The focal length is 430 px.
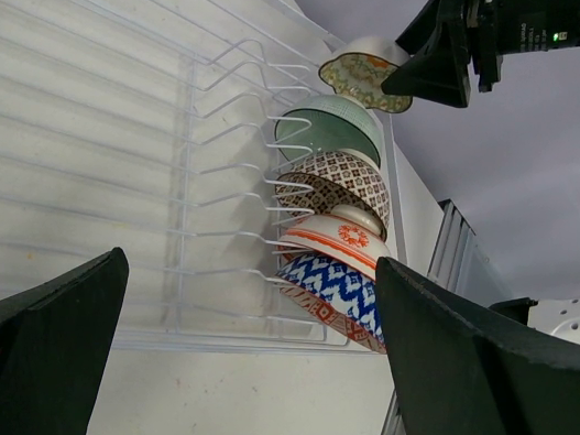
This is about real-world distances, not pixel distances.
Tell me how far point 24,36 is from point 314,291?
308mm

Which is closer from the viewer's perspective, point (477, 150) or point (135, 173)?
point (135, 173)

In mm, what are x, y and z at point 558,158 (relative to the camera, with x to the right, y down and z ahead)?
(401, -89, 660)

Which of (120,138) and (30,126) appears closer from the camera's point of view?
(30,126)

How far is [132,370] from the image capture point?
1.061 feet

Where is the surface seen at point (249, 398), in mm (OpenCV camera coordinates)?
(-37, 163, 389)

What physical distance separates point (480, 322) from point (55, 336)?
0.311 ft

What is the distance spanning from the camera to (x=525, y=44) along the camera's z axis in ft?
1.051

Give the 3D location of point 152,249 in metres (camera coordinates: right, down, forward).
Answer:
(-0.117, 0.027, 0.362)

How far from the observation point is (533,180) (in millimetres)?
698

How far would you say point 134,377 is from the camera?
32.3cm

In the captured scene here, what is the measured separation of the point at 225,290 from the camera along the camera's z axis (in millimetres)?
402

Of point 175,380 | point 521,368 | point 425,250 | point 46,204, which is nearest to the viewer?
point 521,368

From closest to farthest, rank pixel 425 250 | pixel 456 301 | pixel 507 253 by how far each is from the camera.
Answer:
pixel 456 301 → pixel 425 250 → pixel 507 253

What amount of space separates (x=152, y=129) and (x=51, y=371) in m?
0.327

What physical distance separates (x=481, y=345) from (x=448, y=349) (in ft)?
0.043

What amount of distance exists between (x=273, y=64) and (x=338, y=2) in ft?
0.595

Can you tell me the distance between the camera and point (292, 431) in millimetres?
411

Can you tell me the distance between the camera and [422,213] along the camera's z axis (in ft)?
2.314

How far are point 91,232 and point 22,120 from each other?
98mm

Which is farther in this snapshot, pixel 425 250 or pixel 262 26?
pixel 425 250

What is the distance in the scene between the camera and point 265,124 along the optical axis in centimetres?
50.2

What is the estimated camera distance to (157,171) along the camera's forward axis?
1.263ft
